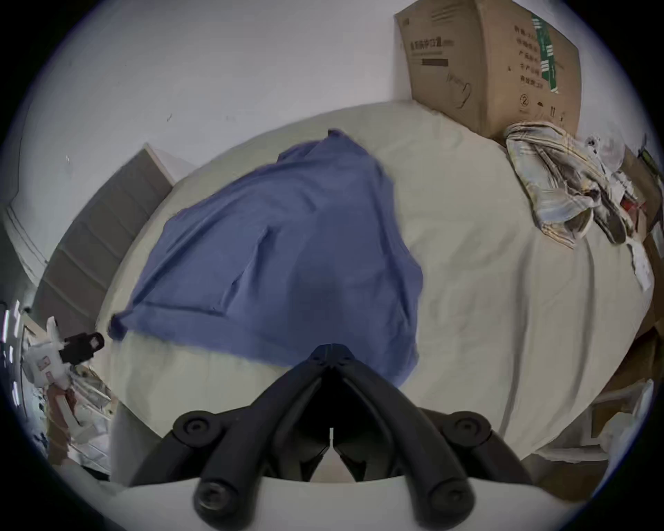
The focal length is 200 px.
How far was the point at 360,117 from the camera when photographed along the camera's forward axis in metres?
0.571

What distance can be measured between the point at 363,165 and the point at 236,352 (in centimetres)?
35.4

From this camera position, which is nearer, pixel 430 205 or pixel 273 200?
pixel 430 205

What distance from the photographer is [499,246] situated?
7.21 inches

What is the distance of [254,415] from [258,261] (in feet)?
0.755

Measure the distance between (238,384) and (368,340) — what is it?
15.3cm

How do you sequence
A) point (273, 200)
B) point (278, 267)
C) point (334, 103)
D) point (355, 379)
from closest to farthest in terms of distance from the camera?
point (355, 379), point (278, 267), point (273, 200), point (334, 103)

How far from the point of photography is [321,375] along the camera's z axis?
0.261 ft

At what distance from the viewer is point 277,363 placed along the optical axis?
18.2 cm

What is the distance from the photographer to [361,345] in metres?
0.170

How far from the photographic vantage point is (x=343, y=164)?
0.343 m

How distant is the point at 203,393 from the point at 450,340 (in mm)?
285

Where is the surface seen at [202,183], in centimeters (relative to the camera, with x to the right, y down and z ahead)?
(-51.3, -32.5, 62.5)

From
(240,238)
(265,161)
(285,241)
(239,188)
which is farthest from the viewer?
(265,161)

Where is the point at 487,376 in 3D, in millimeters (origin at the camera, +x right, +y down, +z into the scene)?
(138, 98, 119)

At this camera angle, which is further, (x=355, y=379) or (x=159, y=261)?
(x=159, y=261)

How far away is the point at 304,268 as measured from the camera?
23.6 centimetres

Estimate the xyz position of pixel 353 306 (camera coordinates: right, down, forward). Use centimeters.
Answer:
(2.2, 4.1, 19.4)

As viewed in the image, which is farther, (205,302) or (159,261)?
(159,261)

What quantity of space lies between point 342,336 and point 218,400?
169 mm

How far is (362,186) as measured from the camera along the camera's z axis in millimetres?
295

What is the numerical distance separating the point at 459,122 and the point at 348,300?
0.657 meters

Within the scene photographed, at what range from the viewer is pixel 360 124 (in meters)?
0.516
